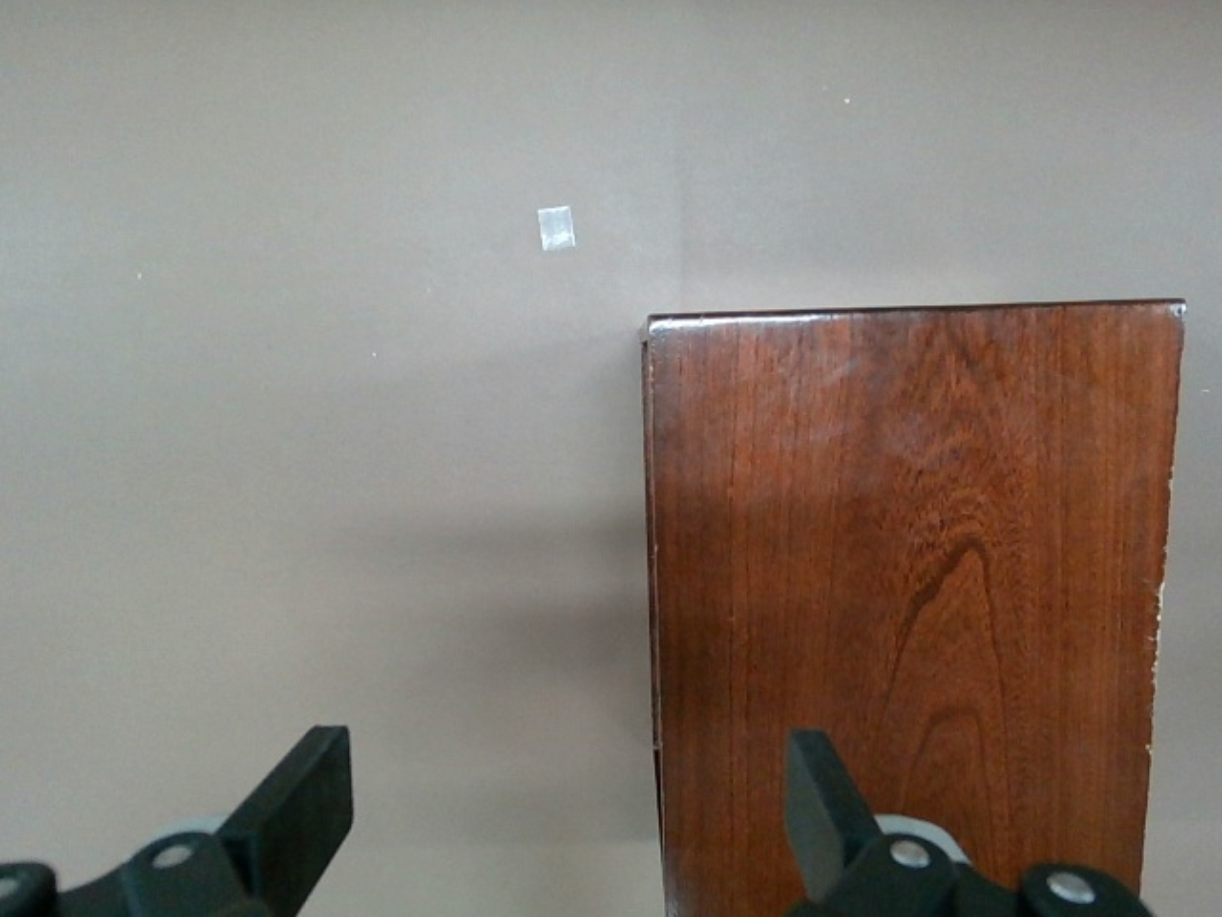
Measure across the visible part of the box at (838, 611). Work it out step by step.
Physical size ~ 25.5 cm
Opposite edges: (651, 617), (1158, 601)
Size in the image = sqrt((1158 - 651)**2 + (617 - 601)**2) = 507 px
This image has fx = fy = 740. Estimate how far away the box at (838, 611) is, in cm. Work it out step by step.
Depth = focal length * physical size / size in the image = 740 * 25.5 / 507 = 37.2 cm
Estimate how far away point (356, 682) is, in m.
0.60
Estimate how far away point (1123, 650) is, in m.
0.37
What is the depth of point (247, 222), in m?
0.54
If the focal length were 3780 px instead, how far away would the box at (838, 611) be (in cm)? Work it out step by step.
Depth = focal length * physical size / size in the image = 3780 * 25.5 / 507 = 190.1 cm
